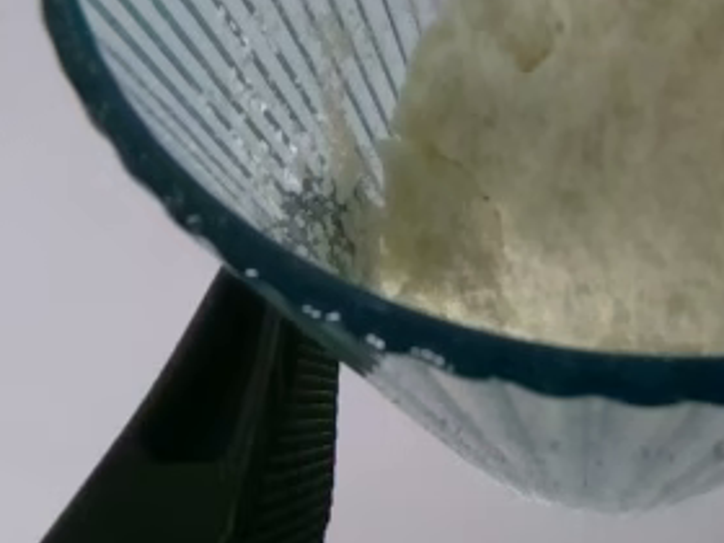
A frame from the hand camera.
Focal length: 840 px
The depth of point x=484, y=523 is 35.2 in.
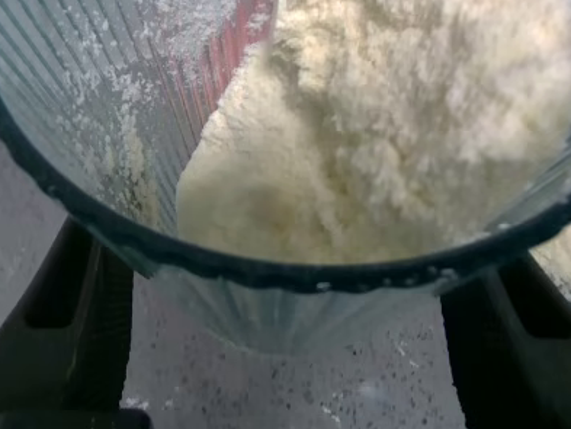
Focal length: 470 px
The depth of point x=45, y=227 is 13.9 in.
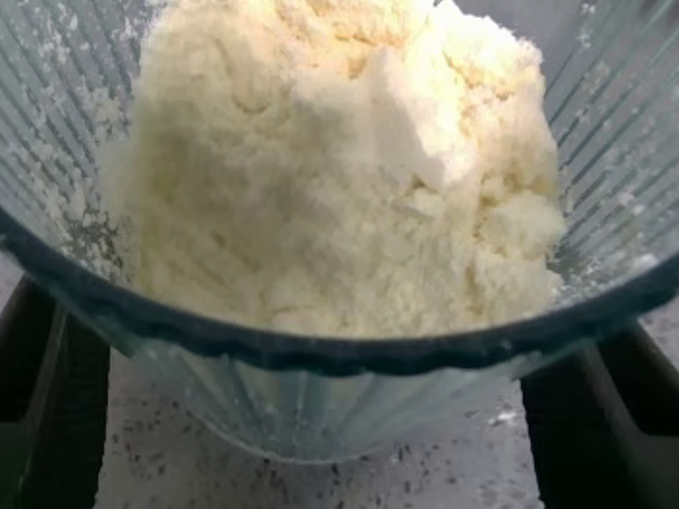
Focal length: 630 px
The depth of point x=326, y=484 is 7.6 in.
